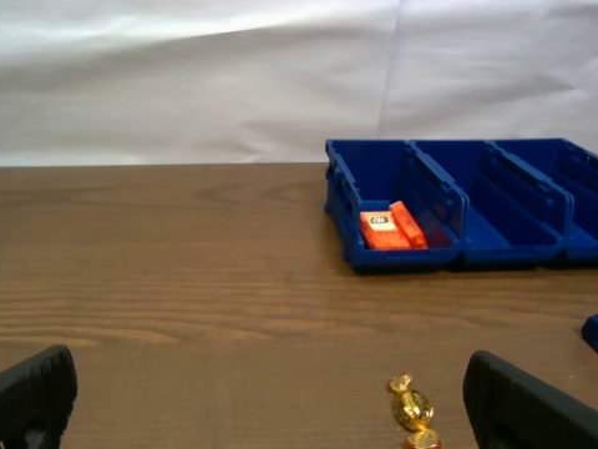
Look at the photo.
The tray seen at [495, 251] sits 352mm from the gripper's fingertips.
In the end effector's own frame, reaching the gold candy takes a move of 89mm to the right, 147mm down and 113mm forward.
To grasp the orange pack, the jaws have to slide right.
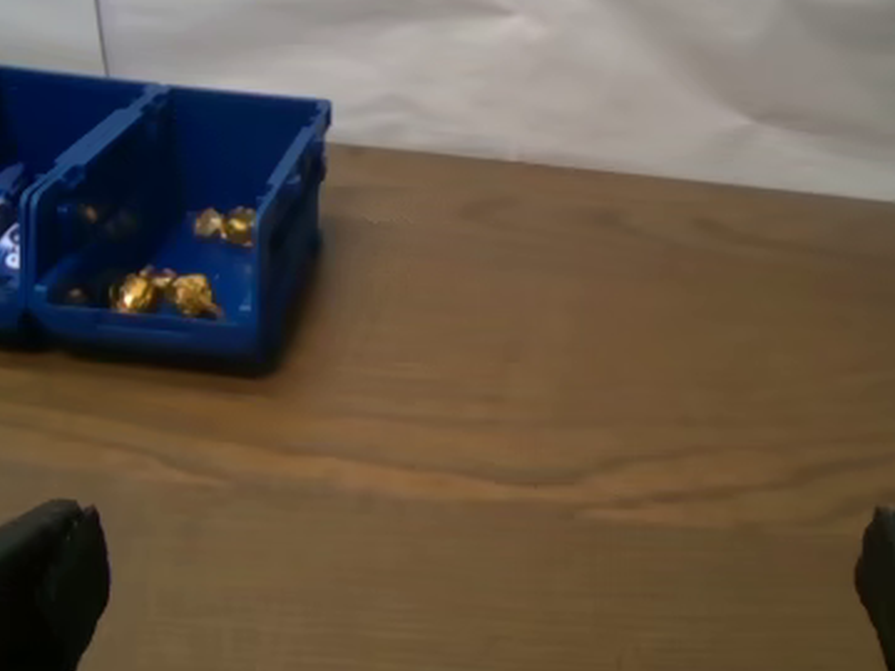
The gold candies seen at [165, 292] sit 341mm from the gripper's fingertips.
To grasp the tray seen at [234, 115], the jaws have to slide left.
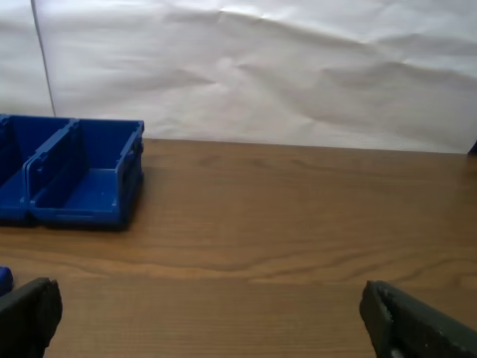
The tray seen at [86, 163] sits 431mm from the gripper's fingertips.
